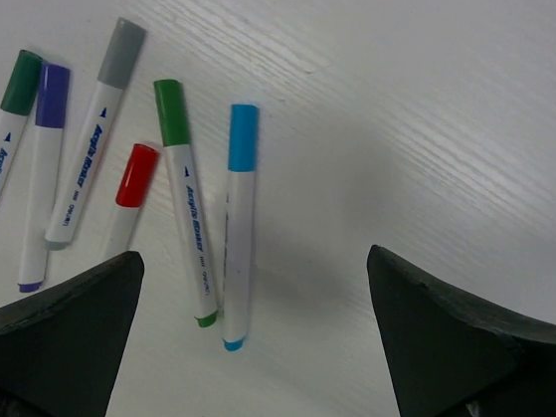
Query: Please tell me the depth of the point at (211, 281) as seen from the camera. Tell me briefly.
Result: 0.202 meters from the camera.
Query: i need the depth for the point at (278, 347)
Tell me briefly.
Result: The point at (278, 347) sits about 0.206 meters away.
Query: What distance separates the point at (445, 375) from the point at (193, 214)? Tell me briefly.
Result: Somewhere around 0.135 meters.
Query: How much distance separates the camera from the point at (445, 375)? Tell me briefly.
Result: It's roughly 0.087 meters from the lens.
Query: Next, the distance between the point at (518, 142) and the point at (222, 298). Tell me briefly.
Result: ~0.158 meters
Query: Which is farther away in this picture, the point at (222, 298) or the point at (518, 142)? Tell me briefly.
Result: The point at (222, 298), I'd say.
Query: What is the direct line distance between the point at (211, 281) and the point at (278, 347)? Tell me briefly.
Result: That's roughly 0.050 meters.
